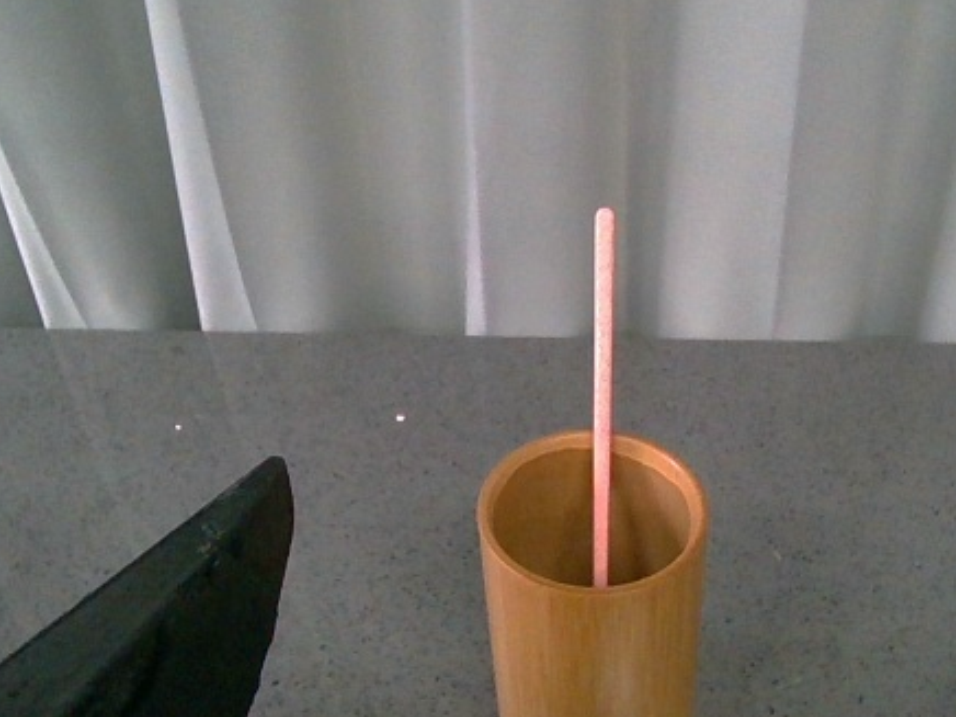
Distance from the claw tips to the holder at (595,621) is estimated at 20.7 centimeters.
